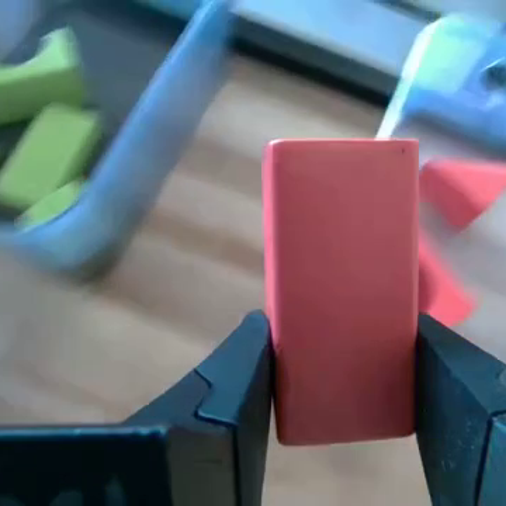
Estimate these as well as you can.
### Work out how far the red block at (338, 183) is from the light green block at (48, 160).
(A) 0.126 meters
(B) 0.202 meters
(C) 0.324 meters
(B) 0.202 meters

